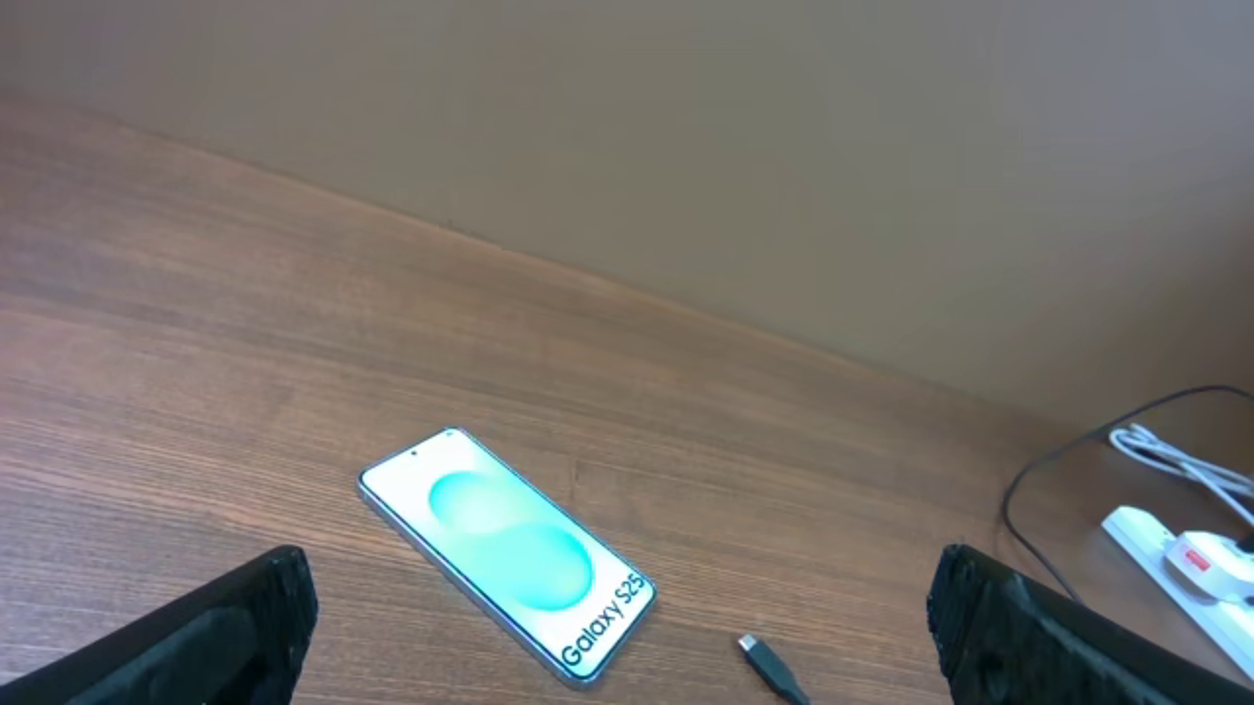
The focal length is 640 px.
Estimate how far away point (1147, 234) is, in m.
0.66
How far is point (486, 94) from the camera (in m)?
0.54
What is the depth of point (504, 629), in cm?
27.5
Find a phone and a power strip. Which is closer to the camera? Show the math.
Phone: at (537, 570), depth: about 30.4 cm
Power strip: at (1133, 517), depth: about 57.1 cm
Depths: 30.4 < 57.1
Answer: phone
